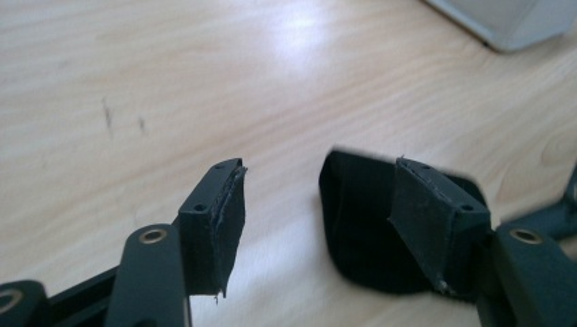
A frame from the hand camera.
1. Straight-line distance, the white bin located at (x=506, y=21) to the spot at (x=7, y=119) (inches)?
approx. 16.1 inches
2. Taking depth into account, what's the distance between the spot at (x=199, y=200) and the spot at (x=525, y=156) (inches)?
approx. 9.5 inches
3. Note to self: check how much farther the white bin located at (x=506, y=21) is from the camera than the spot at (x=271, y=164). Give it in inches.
approx. 2.5 inches
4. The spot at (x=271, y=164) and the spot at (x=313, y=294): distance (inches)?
approx. 3.4 inches
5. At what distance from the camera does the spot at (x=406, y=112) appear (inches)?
approx. 9.2 inches
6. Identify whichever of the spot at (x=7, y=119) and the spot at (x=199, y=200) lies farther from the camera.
the spot at (x=7, y=119)
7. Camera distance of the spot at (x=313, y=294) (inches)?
approx. 6.2 inches
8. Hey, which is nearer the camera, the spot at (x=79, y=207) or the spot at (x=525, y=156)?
the spot at (x=79, y=207)
